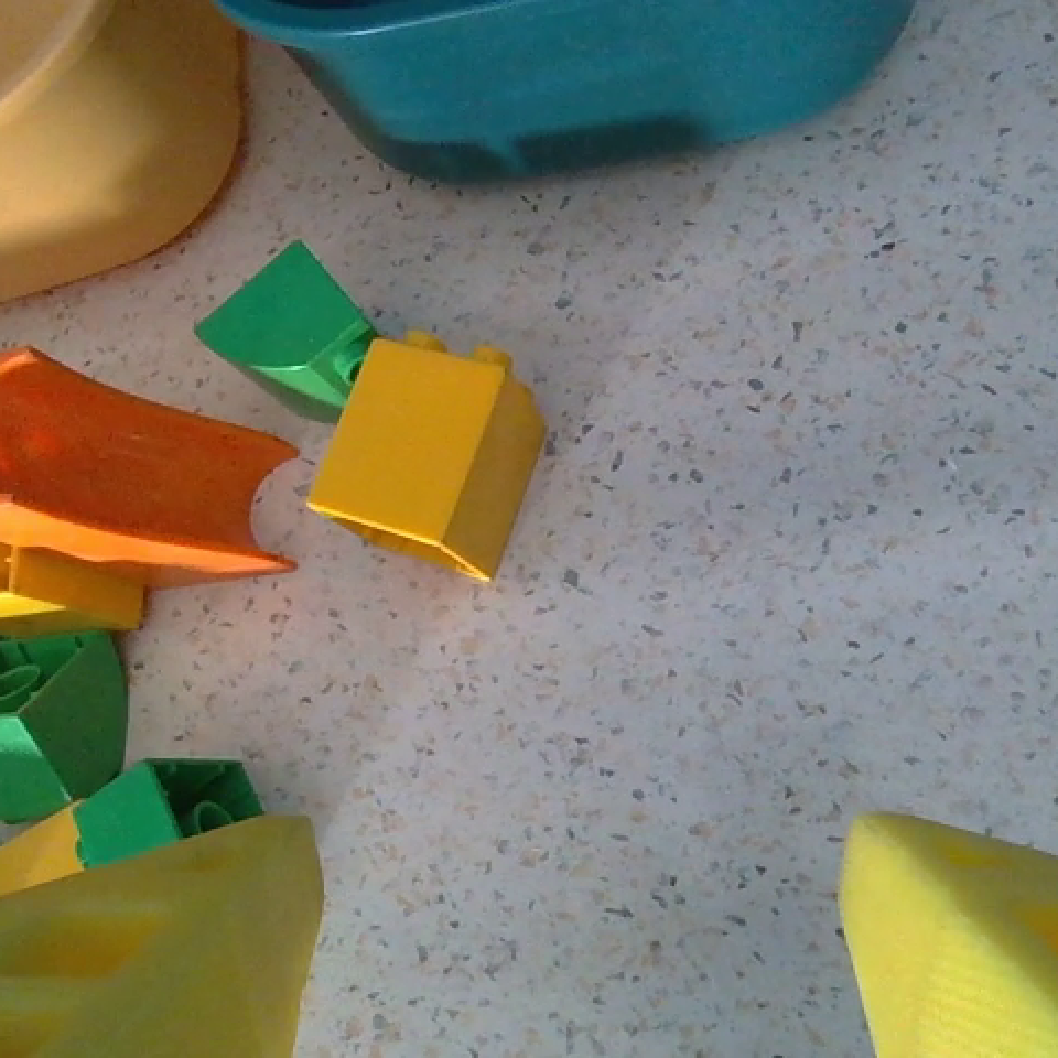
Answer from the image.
What's the grasp width for the yellow lego at (426, 468)?
1. 42 millimetres
2. 90 millimetres
3. 62 millimetres
4. 29 millimetres

1

Measure how far the yellow lego at (426, 468) and the green brick at (162, 803) are from each other.
1. 47 millimetres
2. 81 millimetres

2

